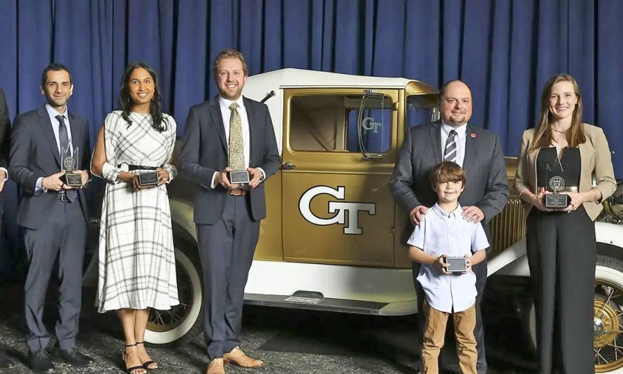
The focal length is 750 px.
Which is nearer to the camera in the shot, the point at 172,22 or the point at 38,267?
the point at 38,267

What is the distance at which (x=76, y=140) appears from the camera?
3.88 metres

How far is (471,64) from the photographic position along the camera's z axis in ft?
18.4

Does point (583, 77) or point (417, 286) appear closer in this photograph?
point (417, 286)

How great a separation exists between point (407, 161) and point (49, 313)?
2.87 meters

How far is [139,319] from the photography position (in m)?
3.84

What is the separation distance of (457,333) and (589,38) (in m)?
2.88

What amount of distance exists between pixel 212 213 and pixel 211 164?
0.25 metres

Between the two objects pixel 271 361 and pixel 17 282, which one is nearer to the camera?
pixel 271 361

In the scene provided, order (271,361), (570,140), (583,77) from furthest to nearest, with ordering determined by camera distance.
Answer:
(583,77) > (271,361) > (570,140)

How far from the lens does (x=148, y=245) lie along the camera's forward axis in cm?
376

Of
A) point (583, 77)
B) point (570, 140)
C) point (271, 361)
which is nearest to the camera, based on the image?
point (570, 140)

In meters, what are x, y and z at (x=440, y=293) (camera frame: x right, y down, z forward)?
(0.58, 0.49, 3.38)

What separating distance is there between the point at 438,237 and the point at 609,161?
2.76ft

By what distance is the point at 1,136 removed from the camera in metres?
3.84

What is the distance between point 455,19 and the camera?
5.59 metres

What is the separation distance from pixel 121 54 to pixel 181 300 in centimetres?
290

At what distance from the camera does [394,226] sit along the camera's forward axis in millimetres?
4136

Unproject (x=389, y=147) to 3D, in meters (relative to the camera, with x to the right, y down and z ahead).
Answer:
(0.44, -0.22, 4.16)

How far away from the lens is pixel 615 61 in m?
5.29

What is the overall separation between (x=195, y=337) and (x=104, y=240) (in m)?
0.90

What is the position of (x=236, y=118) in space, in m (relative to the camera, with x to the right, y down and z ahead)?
(-0.38, -0.34, 3.75)

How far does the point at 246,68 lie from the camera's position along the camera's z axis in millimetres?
3739
